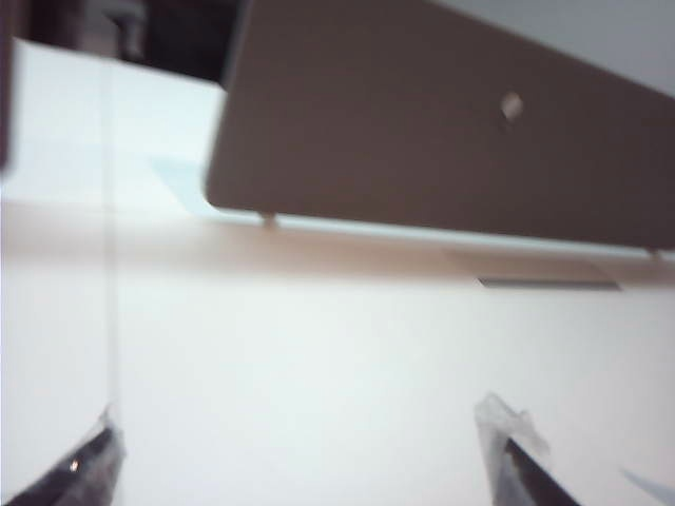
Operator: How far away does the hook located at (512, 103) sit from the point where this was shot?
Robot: 0.710m.
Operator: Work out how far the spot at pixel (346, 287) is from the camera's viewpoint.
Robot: 0.608m.
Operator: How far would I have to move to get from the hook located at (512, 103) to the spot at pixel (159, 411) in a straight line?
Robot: 0.620m.
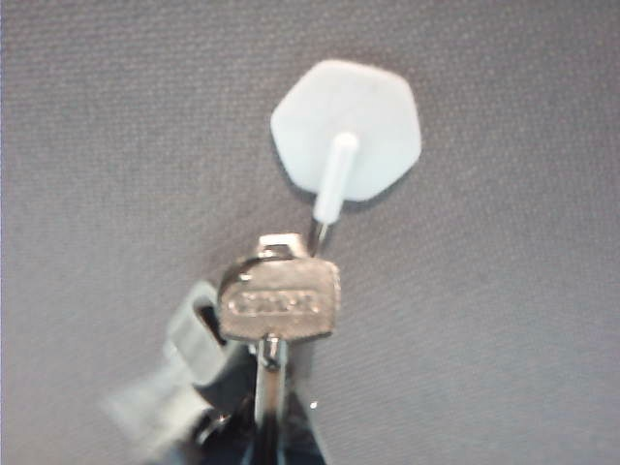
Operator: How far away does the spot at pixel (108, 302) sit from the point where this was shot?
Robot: 0.133m.
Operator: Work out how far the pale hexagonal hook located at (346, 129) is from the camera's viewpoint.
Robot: 0.094m.
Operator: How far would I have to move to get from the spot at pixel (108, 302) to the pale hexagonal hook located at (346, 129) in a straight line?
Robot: 0.090m.
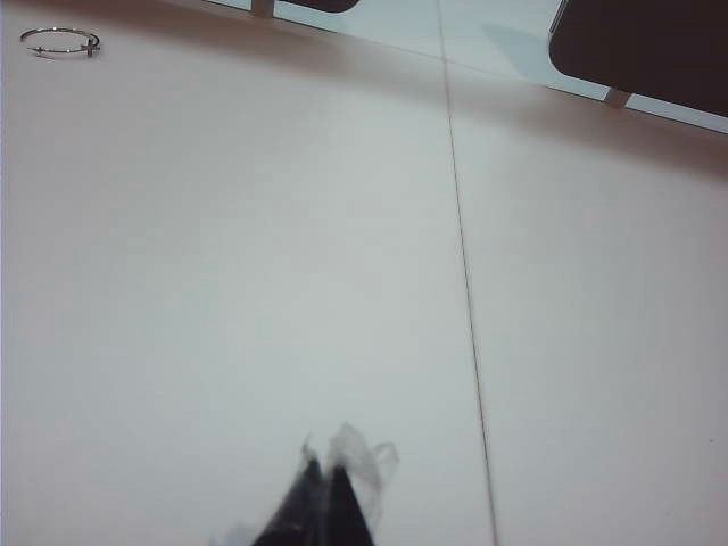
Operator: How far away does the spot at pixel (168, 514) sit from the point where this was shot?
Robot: 0.183m.
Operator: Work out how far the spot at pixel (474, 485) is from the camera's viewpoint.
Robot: 0.215m.
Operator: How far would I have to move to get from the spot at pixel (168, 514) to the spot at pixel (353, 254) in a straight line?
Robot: 0.167m.
